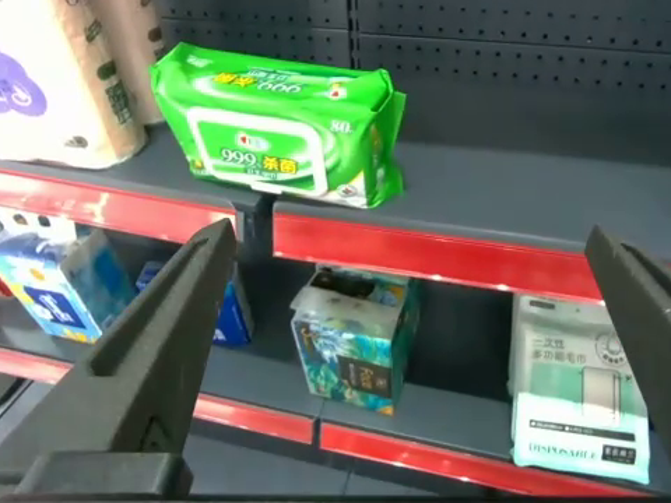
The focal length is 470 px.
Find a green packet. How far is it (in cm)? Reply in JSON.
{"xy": [285, 125], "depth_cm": 34.4}
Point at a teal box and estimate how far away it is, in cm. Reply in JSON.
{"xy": [67, 280], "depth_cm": 70.6}
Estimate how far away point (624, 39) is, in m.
0.524
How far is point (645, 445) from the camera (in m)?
0.609
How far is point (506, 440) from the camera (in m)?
0.657
